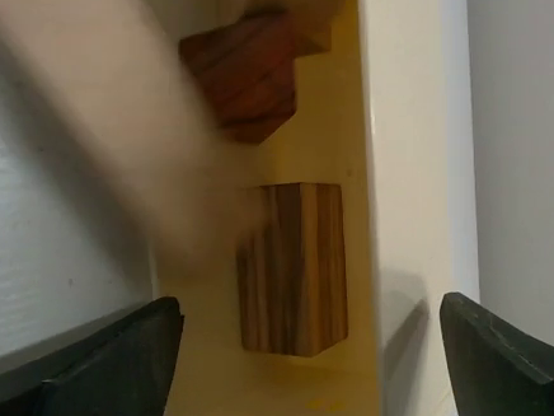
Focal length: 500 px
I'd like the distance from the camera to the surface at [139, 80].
The camera is 13.6 cm from the surface at [139, 80].
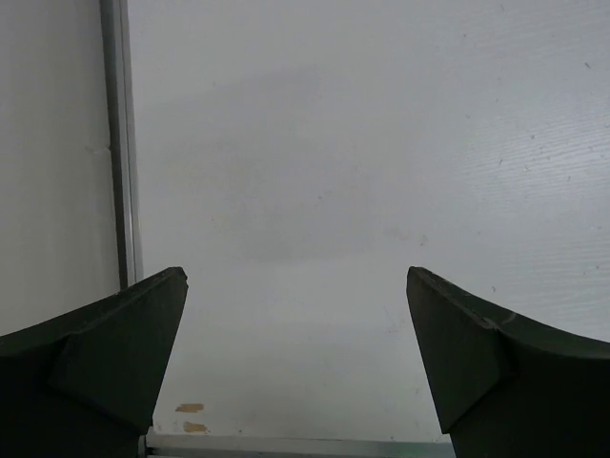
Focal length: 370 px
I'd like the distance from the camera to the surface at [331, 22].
The camera is 34.2 cm from the surface at [331, 22].
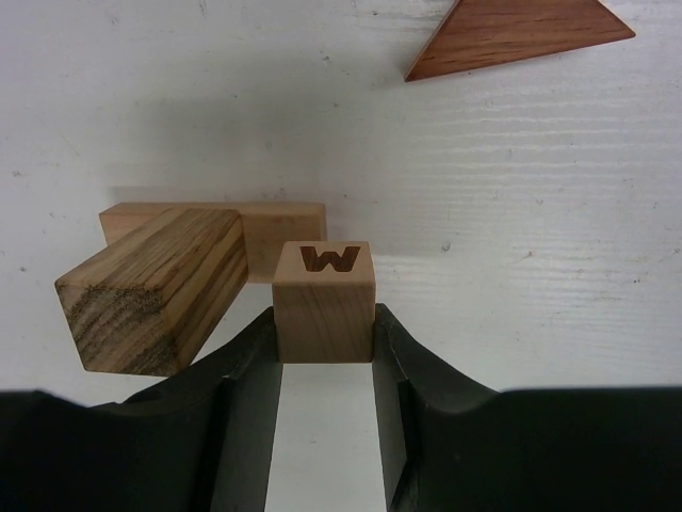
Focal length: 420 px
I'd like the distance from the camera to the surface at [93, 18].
The camera is 14.6 cm from the surface at [93, 18].
